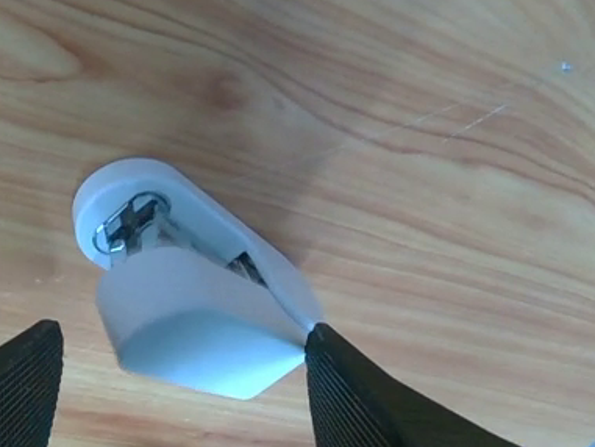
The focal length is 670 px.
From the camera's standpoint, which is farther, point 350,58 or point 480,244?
point 480,244

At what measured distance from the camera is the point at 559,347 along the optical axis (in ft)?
0.86

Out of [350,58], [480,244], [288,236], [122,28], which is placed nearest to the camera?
[122,28]

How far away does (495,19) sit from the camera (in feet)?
0.51

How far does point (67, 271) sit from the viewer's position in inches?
6.19

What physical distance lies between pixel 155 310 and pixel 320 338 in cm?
3.4

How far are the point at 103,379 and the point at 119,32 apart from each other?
10.5 cm

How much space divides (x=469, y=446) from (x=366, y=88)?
0.298ft

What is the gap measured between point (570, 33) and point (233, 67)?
81mm

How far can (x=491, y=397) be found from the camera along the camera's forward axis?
27.2 cm

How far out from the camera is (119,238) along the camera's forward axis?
5.62 inches

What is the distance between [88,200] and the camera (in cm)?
13.9

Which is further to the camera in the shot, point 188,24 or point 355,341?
point 355,341

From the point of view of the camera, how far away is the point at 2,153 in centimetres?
13.2

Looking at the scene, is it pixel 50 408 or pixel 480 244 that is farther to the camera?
pixel 480 244

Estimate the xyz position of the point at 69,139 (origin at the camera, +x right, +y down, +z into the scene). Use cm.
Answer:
(-4.8, -1.7, 13.6)

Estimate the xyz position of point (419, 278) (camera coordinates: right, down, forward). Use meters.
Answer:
(0.035, 0.017, 0.206)

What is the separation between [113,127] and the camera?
0.14m

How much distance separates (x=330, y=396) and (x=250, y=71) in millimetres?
68

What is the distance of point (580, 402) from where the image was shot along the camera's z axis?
30.0cm

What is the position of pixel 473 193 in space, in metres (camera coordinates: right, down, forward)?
(0.047, -0.008, 0.190)

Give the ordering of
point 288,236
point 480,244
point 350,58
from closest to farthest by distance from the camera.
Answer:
point 350,58, point 288,236, point 480,244

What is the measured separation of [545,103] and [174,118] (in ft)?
0.31
